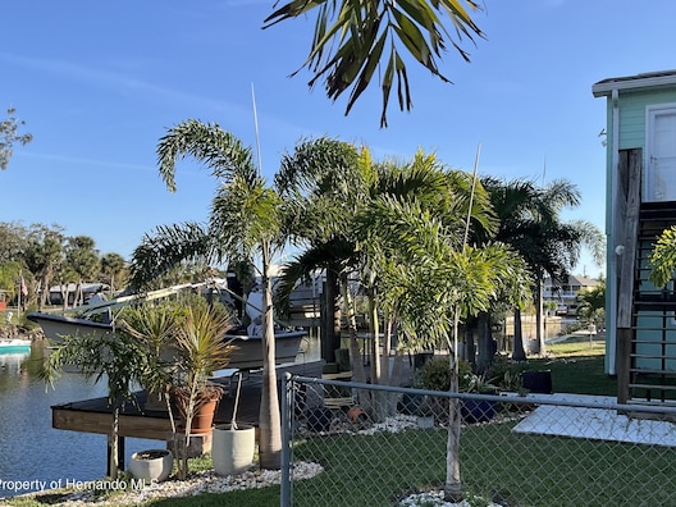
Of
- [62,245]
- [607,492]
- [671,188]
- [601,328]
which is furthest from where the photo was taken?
[62,245]

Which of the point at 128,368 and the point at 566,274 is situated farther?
the point at 566,274

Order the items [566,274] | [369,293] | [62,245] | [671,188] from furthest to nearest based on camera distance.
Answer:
[62,245], [566,274], [671,188], [369,293]

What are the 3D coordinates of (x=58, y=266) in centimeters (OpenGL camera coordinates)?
(-2447, -118, -5585)

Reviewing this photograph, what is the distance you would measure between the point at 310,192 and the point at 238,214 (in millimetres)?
1325

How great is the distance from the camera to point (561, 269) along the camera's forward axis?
16525mm

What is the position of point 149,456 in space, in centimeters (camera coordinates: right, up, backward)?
(-219, -236, -738)

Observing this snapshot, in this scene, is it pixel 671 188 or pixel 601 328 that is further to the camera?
pixel 601 328

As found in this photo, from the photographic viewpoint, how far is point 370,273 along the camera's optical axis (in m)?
8.01

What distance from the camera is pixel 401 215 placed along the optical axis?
17.6 ft

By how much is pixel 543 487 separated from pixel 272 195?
413 centimetres

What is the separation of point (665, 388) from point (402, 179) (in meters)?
4.30

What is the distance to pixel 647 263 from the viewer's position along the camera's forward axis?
10079 millimetres

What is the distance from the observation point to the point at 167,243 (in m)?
7.99

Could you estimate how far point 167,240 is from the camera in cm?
798

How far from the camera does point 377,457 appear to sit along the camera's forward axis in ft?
23.5

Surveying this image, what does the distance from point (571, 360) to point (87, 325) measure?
11977mm

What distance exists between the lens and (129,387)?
25.5 feet

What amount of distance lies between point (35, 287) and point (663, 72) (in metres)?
54.3

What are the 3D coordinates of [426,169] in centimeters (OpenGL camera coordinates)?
(127, 120, -898)

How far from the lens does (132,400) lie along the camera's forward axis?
28.0ft

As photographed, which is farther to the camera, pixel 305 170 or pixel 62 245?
pixel 62 245

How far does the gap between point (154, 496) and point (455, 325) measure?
12.1ft
